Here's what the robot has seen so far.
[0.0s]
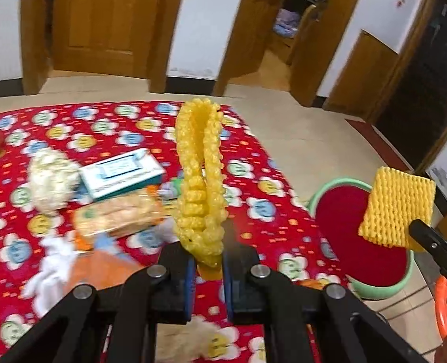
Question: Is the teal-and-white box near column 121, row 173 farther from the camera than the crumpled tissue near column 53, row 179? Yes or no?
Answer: Yes.

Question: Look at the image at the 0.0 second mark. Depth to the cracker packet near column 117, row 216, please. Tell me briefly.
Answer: 220 mm from the camera.

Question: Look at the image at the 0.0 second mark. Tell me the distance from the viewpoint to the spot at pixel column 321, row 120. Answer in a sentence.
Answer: It's 1965 mm away.

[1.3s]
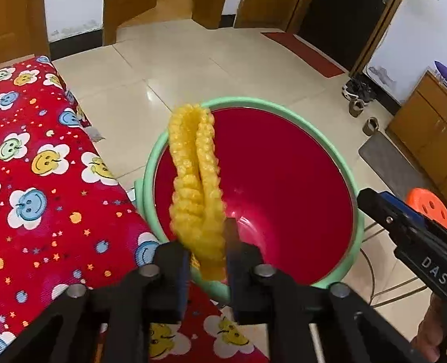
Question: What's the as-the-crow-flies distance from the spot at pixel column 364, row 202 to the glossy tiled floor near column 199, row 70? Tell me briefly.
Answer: About 1321 mm.

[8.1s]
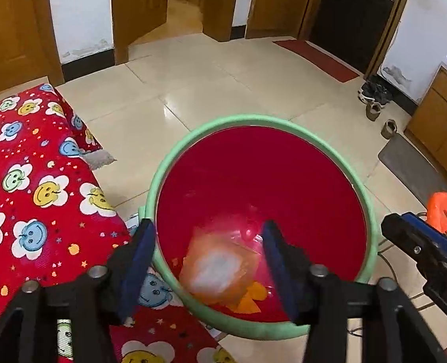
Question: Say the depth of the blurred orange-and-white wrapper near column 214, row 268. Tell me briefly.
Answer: Depth: 373 mm.

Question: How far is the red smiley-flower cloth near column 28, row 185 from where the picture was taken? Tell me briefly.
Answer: Somewhere near 172 mm.

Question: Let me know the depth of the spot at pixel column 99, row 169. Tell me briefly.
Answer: 860 mm from the camera.

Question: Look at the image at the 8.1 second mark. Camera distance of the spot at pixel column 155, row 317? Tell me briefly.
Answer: Estimated at 138 mm.

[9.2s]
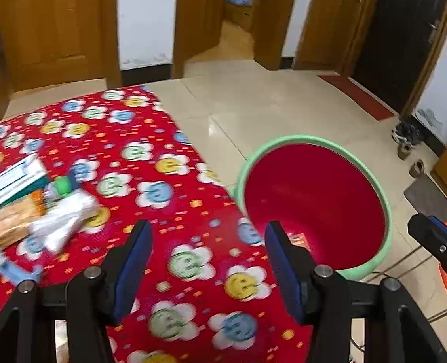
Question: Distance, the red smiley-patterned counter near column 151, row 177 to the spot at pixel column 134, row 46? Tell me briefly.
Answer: About 1355 mm, straight-line.

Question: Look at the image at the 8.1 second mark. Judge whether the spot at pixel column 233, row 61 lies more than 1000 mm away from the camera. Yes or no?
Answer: Yes.

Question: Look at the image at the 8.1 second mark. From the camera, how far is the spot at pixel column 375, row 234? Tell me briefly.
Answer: Depth: 209 mm.

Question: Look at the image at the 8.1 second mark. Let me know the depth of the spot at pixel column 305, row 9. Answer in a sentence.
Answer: The camera is 1922 mm from the spot at pixel column 305, row 9.

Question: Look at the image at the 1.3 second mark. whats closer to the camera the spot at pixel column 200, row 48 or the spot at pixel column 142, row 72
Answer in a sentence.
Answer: The spot at pixel column 142, row 72 sits closer.

